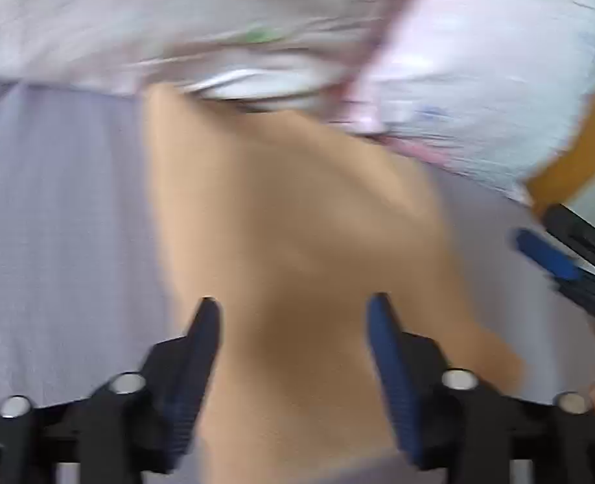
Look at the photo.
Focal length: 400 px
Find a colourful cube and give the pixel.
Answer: not in the image
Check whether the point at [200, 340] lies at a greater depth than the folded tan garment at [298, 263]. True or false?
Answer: false
